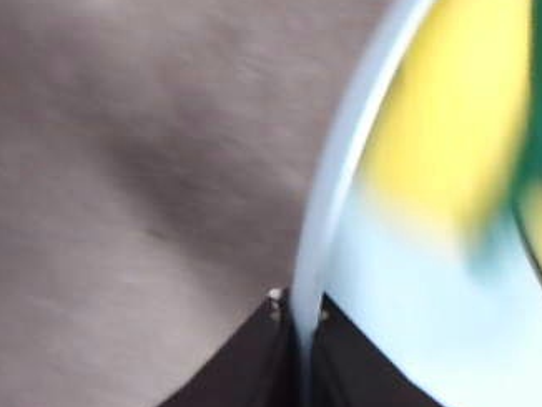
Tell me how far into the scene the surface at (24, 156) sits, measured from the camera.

Approx. 31.1 centimetres

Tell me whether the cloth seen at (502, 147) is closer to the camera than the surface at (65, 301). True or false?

True

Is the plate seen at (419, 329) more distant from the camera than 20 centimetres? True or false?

False

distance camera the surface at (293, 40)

Approx. 34.4 centimetres

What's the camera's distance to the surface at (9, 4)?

Approx. 32.4 centimetres

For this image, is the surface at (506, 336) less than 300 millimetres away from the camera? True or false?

True

